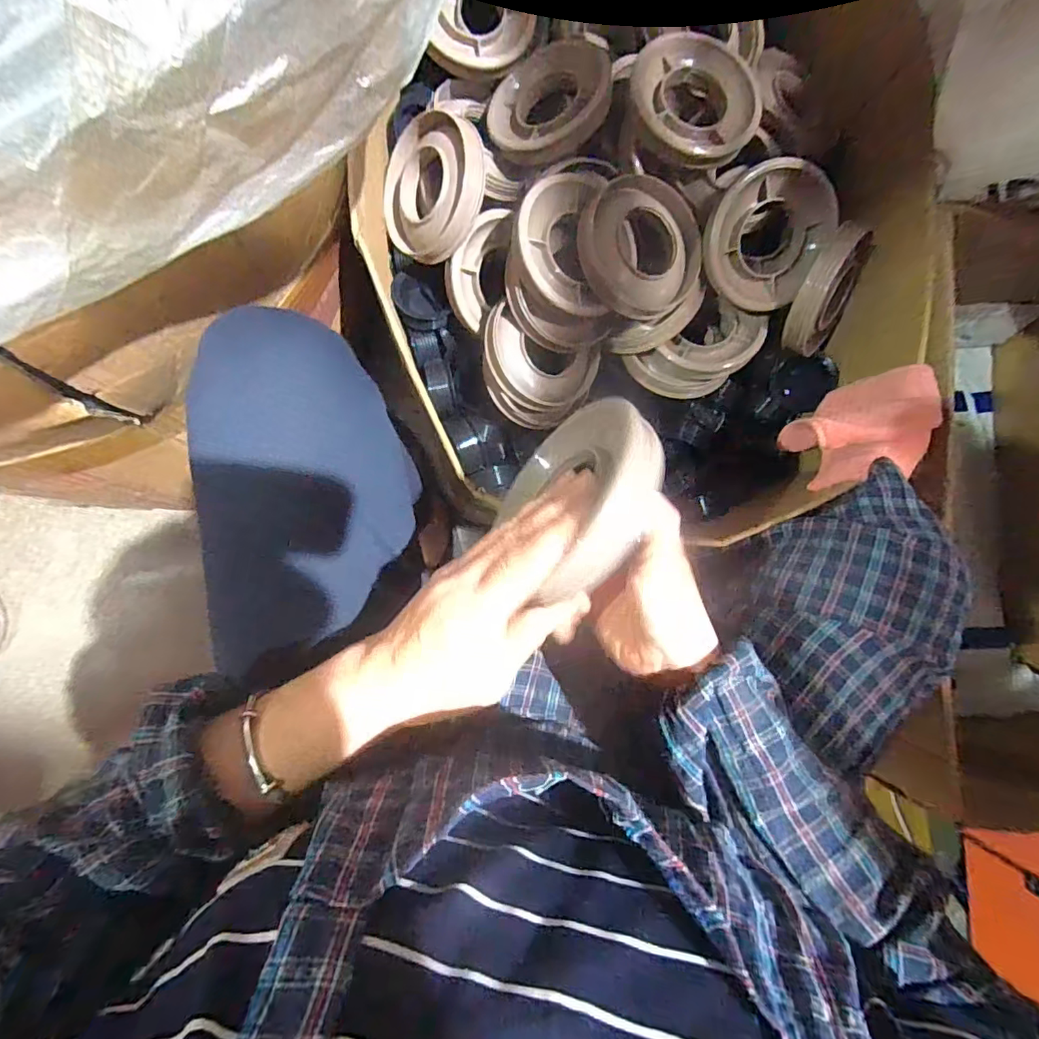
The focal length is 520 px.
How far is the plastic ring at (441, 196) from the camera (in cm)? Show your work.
Edges: (452, 114), (415, 261)
Real span ≈ 14.7 cm
Span in pixels = √((452 − 415)² + (261 − 114)²) = 152 px
Depth = focal length × real span / span in pixels = 520 × 14.7 / 152 = 50.3 cm
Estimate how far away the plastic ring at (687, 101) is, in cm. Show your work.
Edges: (693, 31), (693, 170)
Real span ≈ 13.1 cm
Span in pixels = 170 − 31 = 139 px
Depth = focal length × real span / span in pixels = 520 × 13.1 / 139 = 49.0 cm
